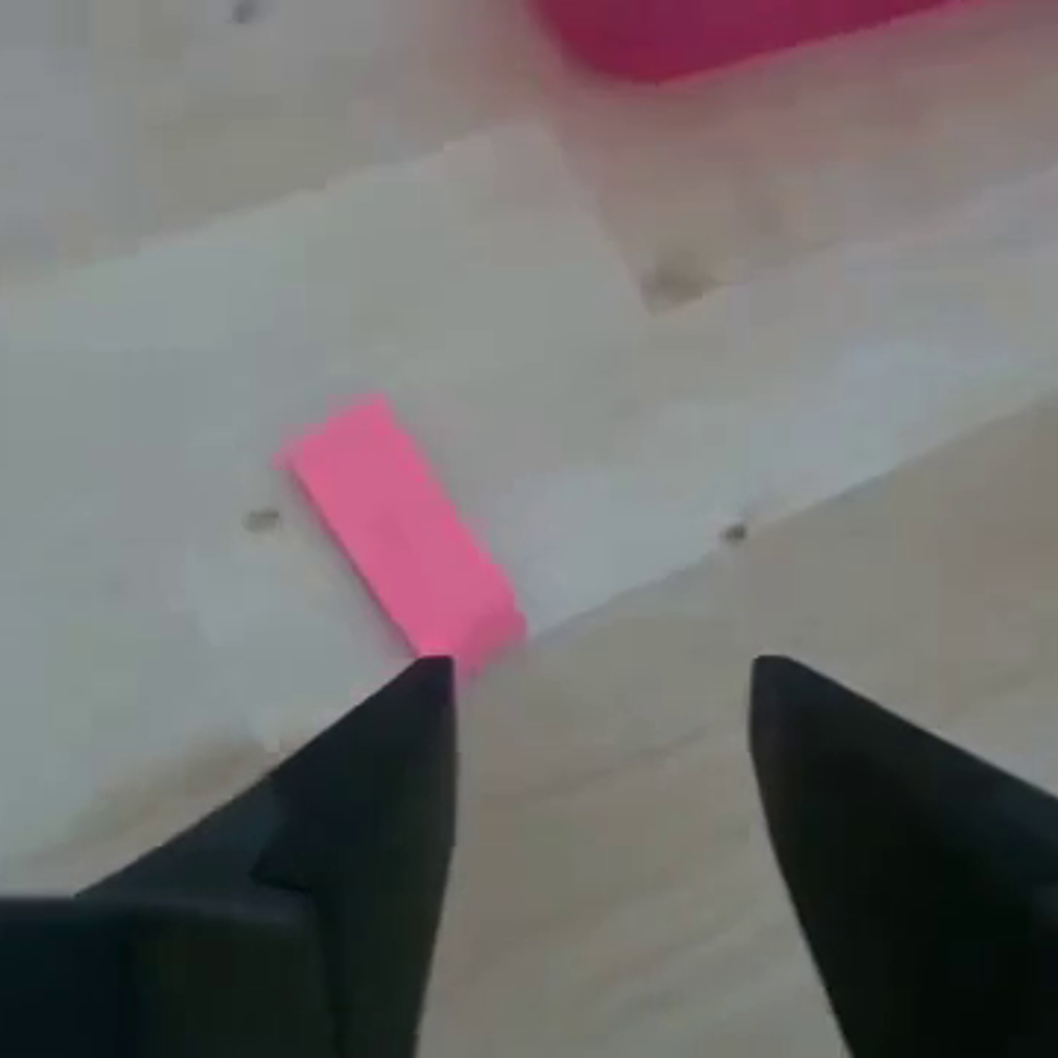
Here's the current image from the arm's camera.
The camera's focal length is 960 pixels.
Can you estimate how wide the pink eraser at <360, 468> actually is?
19 mm
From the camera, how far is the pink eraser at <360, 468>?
162 mm
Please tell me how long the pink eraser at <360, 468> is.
49 mm
